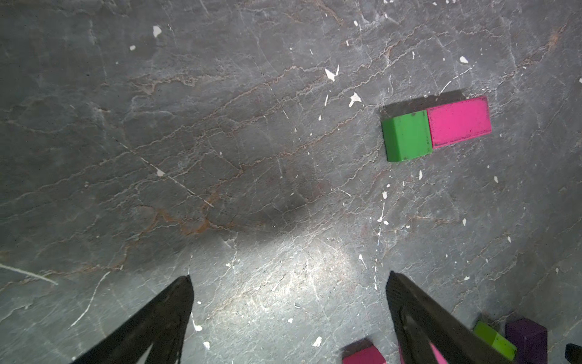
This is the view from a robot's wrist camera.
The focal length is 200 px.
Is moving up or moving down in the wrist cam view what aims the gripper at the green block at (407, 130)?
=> up
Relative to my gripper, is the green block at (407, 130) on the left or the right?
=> right
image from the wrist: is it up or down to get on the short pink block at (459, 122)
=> up
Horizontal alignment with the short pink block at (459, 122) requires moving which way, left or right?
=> right
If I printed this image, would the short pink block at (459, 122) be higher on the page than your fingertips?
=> yes
